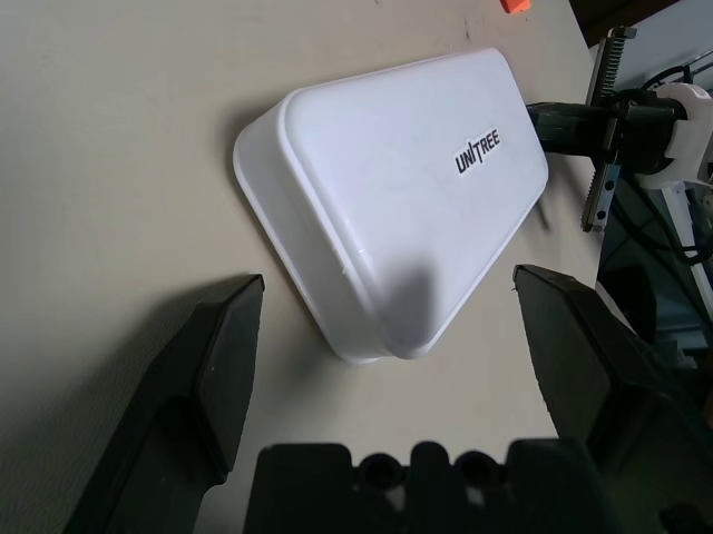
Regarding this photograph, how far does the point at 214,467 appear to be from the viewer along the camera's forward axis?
8.5 centimetres

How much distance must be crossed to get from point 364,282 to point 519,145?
156mm

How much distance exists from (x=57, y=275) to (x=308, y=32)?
0.415 feet

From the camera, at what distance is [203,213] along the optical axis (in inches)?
4.72

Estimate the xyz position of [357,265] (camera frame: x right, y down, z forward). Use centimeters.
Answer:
(0.0, -0.1, 12.6)

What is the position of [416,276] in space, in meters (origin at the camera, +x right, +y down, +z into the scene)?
(0.019, 0.002, 0.142)

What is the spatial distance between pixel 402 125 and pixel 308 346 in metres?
0.083

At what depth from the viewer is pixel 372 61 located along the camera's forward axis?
0.655 ft

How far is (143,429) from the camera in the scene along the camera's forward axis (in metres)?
0.069

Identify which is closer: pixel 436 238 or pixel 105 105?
pixel 105 105

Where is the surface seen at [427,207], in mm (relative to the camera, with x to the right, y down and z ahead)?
(25, -22, 155)

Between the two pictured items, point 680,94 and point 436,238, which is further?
point 680,94

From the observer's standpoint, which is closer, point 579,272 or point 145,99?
point 145,99

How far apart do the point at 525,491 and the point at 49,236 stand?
103mm

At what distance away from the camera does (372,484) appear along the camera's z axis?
0.215 ft

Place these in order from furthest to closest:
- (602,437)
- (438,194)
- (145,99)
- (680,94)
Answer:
(680,94), (438,194), (145,99), (602,437)

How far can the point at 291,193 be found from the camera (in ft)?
0.403

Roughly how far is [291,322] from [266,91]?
77 mm

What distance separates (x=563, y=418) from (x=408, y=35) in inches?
8.14

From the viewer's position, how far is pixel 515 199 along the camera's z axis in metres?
0.215

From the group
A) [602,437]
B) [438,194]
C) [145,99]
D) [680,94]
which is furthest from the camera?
[680,94]

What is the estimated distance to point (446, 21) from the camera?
270 mm

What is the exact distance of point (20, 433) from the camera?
0.275 ft
